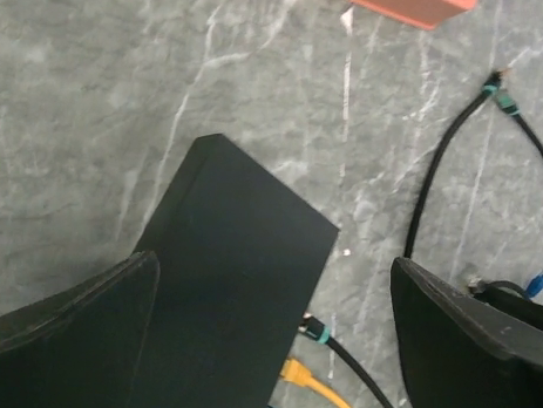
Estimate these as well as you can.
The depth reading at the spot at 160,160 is 232 millimetres.
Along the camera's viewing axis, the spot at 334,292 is 309 millimetres out.
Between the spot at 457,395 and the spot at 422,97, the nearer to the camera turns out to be the spot at 457,395.
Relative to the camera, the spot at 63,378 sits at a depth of 92 millimetres.
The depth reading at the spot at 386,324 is 345 millimetres.
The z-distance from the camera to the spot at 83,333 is 100 millimetres.
